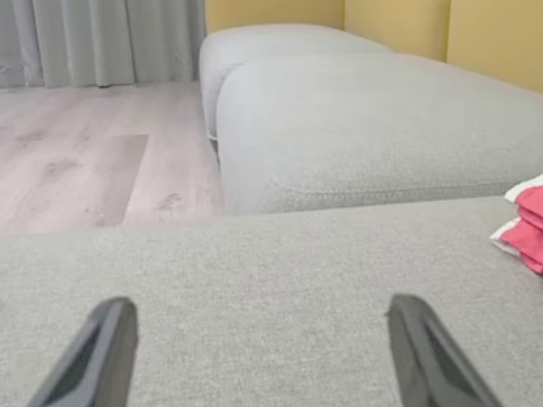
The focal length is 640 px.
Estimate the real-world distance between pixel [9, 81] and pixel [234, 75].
It comes to 259cm.
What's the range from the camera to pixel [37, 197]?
The camera is 179cm from pixel [37, 197].
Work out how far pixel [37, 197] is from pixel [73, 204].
roughly 15cm
